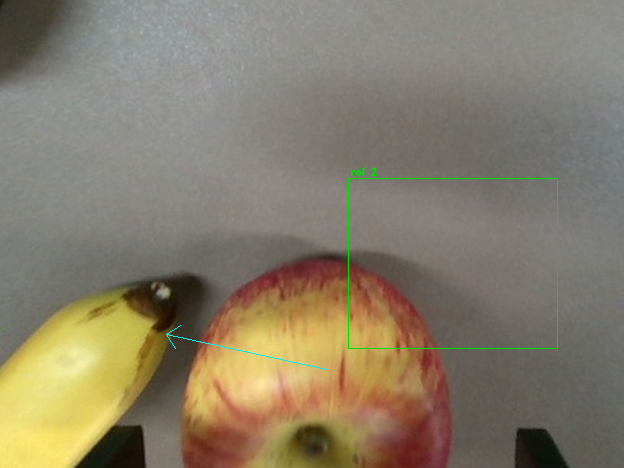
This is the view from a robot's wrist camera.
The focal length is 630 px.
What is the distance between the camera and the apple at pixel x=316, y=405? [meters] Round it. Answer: About 0.14 m.
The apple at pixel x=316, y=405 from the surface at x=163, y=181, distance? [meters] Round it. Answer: About 0.09 m.
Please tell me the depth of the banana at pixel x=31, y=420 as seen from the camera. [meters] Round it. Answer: About 0.18 m.
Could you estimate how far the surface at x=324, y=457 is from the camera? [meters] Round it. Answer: About 0.15 m.
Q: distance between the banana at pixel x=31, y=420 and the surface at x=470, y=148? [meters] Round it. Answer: About 0.15 m.
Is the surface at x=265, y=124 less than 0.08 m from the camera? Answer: Nope.
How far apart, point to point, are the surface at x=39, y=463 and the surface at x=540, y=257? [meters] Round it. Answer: About 0.16 m.
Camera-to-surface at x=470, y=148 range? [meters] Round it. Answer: About 0.19 m.
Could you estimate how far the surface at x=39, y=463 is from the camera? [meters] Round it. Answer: About 0.19 m.
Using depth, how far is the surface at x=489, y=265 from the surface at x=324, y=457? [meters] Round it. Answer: About 0.08 m.
